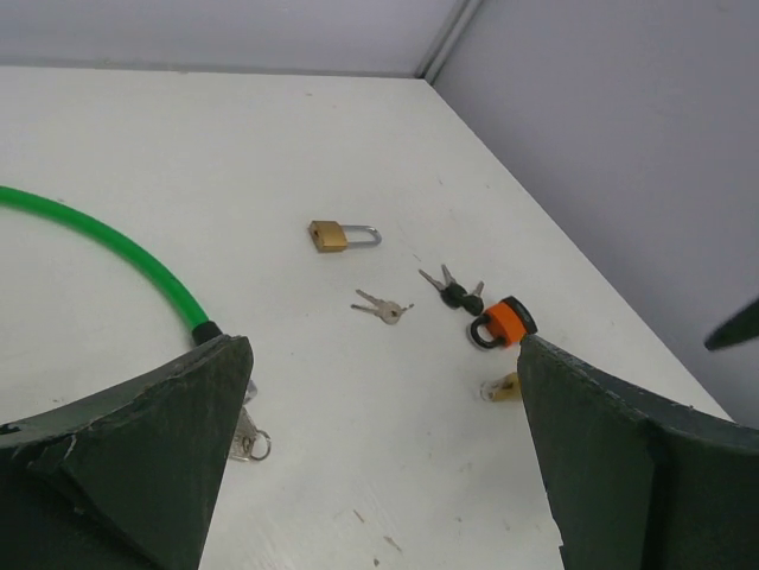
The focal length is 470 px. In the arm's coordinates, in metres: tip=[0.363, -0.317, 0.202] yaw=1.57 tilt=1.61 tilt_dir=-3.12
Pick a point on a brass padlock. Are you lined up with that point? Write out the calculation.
Brass padlock: at (327, 234)
Going straight down, the gripper lands at: (239, 505)
Gap right in the image ≈ 0.024 m
Gap up in the image ≈ 0.228 m
Image right, in the arm's axes = (cos(yaw), sin(yaw)) = (cos(1.57), sin(1.57)) = (0.001, 1.000)
Image up, in the arm's axes = (-sin(yaw), cos(yaw)) = (-1.000, 0.001)
Move = gap right * image right + gap up * image up = 0.024 * (0.001, 1.000) + 0.228 * (-1.000, 0.001) = (-0.228, 0.024) m
New position = tip + move = (0.363, -0.317) + (-0.228, 0.024) = (0.135, -0.293) m
Distance to move = sqrt((-0.228)^2 + 0.024^2) = 0.229 m
Lined up (within 0.02 m)? 0.229 >= 0.02, so no
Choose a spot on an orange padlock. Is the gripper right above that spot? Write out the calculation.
Orange padlock: at (506, 320)
Going straight down, the gripper lands at: (239, 505)
Gap right in the image ≈ 0.210 m
Gap up in the image ≈ 0.196 m
Image right, in the arm's axes = (cos(yaw), sin(yaw)) = (cos(1.57), sin(1.57)) = (0.001, 1.000)
Image up, in the arm's axes = (-sin(yaw), cos(yaw)) = (-1.000, 0.001)
Move = gap right * image right + gap up * image up = 0.210 * (0.001, 1.000) + 0.196 * (-1.000, 0.001) = (-0.196, 0.210) m
New position = tip + move = (0.363, -0.317) + (-0.196, 0.210) = (0.167, -0.107) m
Distance to move = sqrt((-0.196)^2 + 0.210^2) = 0.287 m
Lined up (within 0.02 m)? 0.287 >= 0.02, so no
